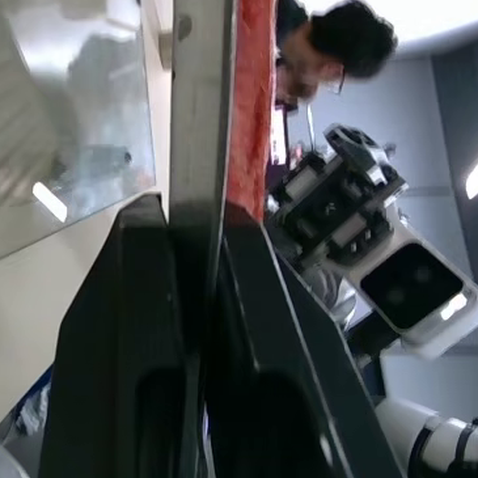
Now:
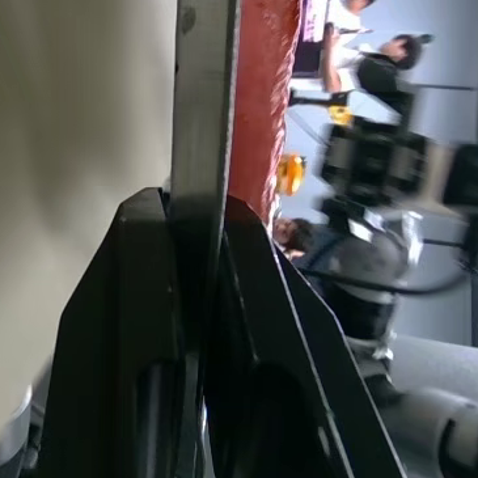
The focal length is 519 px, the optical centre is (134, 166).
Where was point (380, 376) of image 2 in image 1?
hidden
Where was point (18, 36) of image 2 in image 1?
[30, 125]
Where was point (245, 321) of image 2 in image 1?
on the gripper
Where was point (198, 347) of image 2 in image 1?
on the gripper
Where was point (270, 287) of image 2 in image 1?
on the gripper
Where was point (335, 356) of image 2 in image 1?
on the gripper
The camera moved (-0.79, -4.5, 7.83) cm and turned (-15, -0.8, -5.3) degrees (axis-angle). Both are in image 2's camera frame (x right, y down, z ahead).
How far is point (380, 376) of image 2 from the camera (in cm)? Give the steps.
Match in image 1: hidden, so can't triangulate
Depth ≈ 37.5 cm
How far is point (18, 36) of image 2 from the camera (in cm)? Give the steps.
Match in image 1: (30, 125)
Lens distortion: small
Corrected for the turn = (30, 125) rotated by (15, 0.8, 5.3) degrees = (43, -27)
Disparity in y = -27 - 36 = -63 px
Pixels from centre = -27 - 166 = -193 px
Depth = (focal length * move down - pixels from centre * move ahead) / disparity = (519 * (-4.5) - (-193) * 7.83) / (-63) = (-2335.5 - (-1511.19)) / (-63) = -824.31 / (-63) = 13.1 cm
